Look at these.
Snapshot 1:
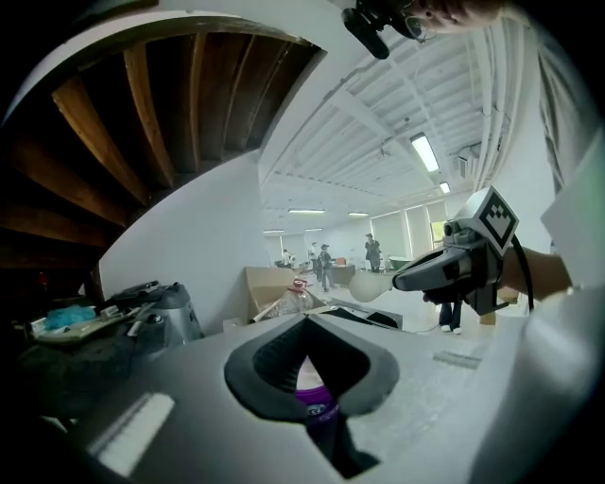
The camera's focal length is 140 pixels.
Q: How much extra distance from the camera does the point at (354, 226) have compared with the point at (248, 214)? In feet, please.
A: Close to 12.0 feet.
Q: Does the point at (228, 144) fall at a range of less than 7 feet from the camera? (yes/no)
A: yes
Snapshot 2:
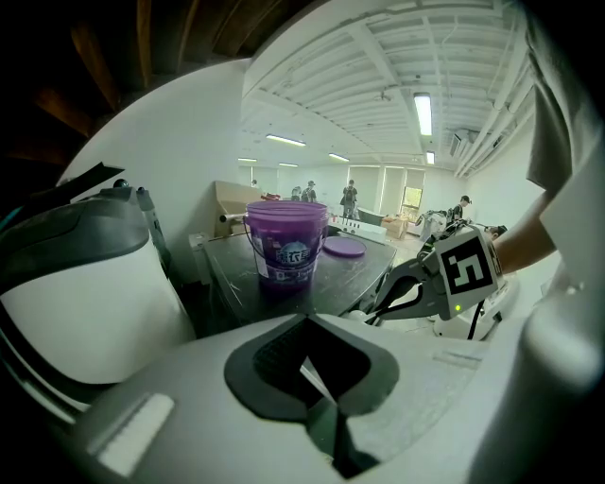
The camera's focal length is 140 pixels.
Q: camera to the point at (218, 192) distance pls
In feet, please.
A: Approximately 3.8 feet.
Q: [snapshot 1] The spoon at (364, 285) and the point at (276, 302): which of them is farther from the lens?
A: I'd go with the point at (276, 302).
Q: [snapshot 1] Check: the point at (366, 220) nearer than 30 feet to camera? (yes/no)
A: yes
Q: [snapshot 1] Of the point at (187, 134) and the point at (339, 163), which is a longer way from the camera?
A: The point at (339, 163) is more distant.
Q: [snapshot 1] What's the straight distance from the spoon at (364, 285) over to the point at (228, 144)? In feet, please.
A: It comes to 5.5 feet.
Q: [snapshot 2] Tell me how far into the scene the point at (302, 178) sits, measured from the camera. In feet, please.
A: Roughly 16.4 feet.
